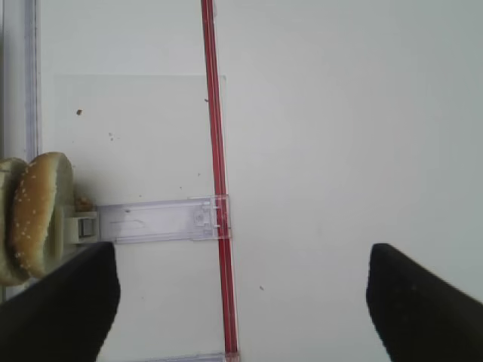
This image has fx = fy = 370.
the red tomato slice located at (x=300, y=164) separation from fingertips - no red tomato slice in this image
buns in frame - yes
